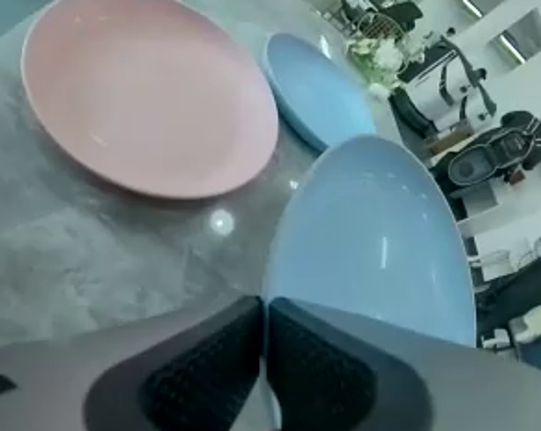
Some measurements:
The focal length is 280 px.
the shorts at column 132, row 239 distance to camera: not in this picture
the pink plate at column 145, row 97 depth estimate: 23 cm
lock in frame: false
